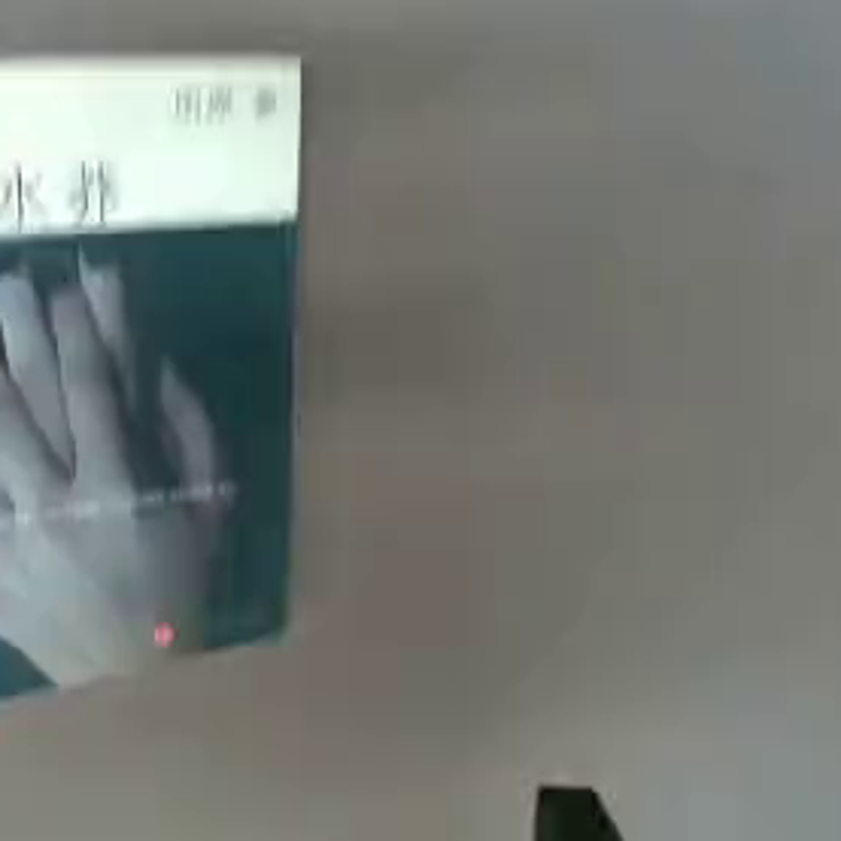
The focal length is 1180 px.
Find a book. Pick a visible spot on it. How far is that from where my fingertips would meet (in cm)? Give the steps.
Where the fingertips would meet: pixel (195, 803), depth ≈ 15.6 cm
Book: pixel (31, 259), depth ≈ 36.6 cm
Ahead = object depth − fingertip depth = 36.6 − 15.6 = 21.0 cm
Right of the fingertips ≈ -6.2 cm
Down from the fingertips ≈ -10.1 cm
Straight-line distance = √(ahead² + right² + down²) = √(21.0² + (-6.2)² + (-10.1)²) = 24.1 cm
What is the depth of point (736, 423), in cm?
47.2
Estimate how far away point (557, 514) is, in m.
0.468
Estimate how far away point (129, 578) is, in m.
0.414
